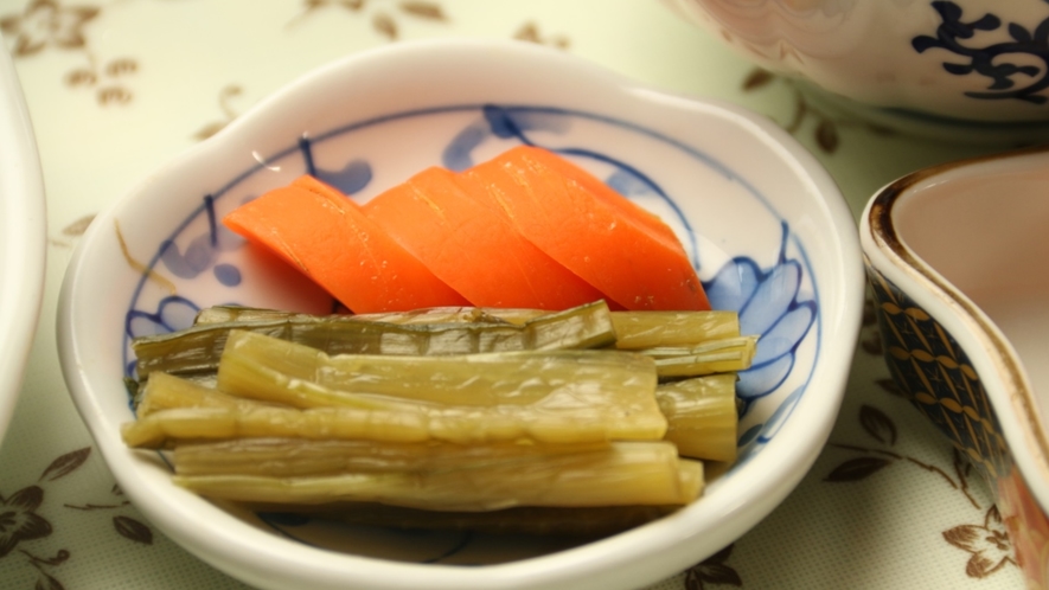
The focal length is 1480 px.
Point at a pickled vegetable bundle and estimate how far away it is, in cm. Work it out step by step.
Pixel: (454, 359)
Endpoints: (132, 383), (753, 340)
Size in the image = √((753 - 132)² + (383 - 340)²) = 622 px
True size ≈ 4.7 cm
Distance = focal length × true size / size in the image = 1480 × 4.7 / 622 = 11.2 cm
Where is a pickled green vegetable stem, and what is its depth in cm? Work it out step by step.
Pixel: (410, 418)
Endpoints: (121, 433), (661, 418)
Size in the image = √((661 - 121)² + (433 - 418)²) = 540 px
True size ≈ 3.9 cm
Distance = focal length × true size / size in the image = 1480 × 3.9 / 540 = 10.7 cm
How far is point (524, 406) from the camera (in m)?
0.109
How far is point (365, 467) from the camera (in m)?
0.107
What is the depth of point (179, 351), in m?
0.116
